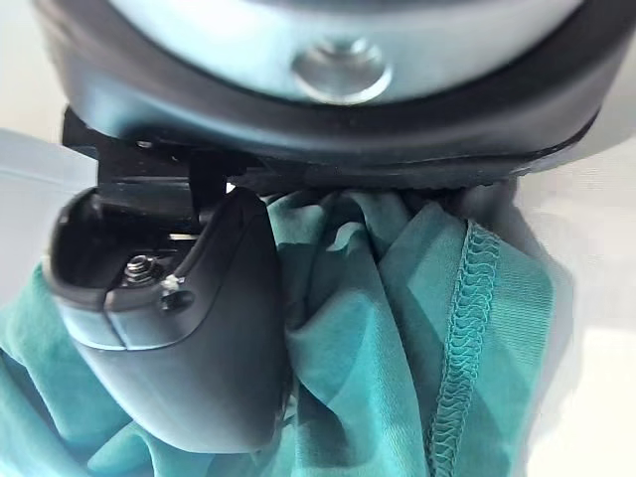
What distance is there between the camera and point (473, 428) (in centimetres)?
8.8

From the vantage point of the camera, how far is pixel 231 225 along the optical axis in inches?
2.37

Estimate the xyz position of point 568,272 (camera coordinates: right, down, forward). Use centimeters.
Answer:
(7.8, 1.0, 9.6)

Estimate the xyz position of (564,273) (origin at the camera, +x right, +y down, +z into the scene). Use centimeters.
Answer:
(7.7, 1.0, 9.6)

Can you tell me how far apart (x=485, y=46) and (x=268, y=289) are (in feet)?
0.20

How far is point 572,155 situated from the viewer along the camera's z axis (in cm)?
9.0

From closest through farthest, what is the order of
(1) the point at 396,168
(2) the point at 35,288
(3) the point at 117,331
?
(3) the point at 117,331 < (1) the point at 396,168 < (2) the point at 35,288

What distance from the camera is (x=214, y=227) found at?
0.184 feet

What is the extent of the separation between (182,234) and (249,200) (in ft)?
0.05

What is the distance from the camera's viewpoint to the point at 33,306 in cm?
9.2

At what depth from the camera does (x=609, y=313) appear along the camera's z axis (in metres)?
0.09

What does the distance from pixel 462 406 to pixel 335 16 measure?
9.8 centimetres

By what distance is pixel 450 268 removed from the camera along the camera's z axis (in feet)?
0.28

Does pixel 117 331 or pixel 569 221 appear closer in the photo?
pixel 117 331

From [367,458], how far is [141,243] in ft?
0.27

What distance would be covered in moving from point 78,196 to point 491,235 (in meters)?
0.10

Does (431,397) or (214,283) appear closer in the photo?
(214,283)

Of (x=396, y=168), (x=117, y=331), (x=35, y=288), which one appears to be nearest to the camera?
(x=117, y=331)

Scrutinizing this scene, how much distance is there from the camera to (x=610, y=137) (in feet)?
0.27

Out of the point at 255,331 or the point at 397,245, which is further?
the point at 397,245

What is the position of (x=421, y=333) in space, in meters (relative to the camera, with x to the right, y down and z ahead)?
(0.027, 0.025, 0.083)

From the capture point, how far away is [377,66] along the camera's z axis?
0.05 m

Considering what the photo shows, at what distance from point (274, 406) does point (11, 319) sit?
9.0 cm
